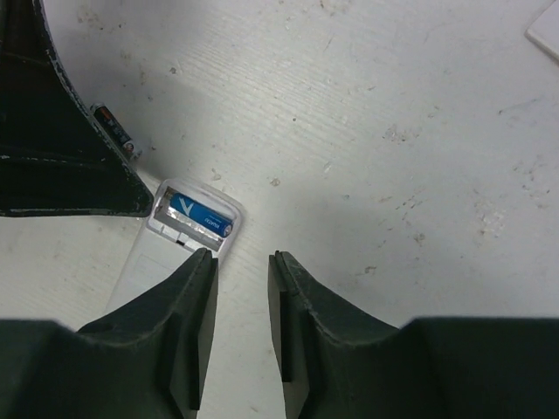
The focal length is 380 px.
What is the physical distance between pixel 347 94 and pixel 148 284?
0.542ft

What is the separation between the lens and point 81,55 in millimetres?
235

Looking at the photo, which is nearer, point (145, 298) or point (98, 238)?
point (145, 298)

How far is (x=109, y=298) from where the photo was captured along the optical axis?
25.1 cm

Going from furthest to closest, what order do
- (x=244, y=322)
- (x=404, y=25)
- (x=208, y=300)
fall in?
(x=244, y=322) > (x=404, y=25) > (x=208, y=300)

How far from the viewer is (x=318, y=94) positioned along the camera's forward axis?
225 millimetres

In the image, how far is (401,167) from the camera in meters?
0.226

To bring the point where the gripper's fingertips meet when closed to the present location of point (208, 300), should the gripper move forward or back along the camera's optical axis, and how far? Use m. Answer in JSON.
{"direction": "back", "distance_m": 0.030}

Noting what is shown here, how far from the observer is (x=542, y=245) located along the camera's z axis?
22.4cm

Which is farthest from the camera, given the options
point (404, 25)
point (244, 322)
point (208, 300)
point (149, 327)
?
point (244, 322)

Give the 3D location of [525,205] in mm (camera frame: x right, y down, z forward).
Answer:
(137, -2, 222)

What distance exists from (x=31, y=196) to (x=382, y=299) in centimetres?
19.6

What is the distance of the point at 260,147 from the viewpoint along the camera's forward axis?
0.759 ft

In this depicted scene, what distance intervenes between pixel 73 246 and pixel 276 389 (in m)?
0.166

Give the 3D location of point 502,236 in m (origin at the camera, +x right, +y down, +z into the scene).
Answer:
(0.127, 0.016, 0.225)

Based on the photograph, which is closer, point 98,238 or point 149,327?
point 149,327

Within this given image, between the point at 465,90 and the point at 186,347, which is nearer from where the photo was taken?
the point at 186,347

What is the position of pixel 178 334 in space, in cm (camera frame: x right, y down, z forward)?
(-1.9, 2.4, 7.1)

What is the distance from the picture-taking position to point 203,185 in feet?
0.780

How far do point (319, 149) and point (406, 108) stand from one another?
5.4cm

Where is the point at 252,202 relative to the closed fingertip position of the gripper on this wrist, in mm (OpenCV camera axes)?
(-2, -23, 87)

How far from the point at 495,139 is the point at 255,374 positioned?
0.202 metres

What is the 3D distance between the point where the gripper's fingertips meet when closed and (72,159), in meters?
0.089

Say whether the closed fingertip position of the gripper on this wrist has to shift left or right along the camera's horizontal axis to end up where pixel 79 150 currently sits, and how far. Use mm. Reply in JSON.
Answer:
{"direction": "left", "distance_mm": 75}

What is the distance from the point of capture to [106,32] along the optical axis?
0.760ft

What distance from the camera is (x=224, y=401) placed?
0.822 ft

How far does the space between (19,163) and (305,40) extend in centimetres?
16.4
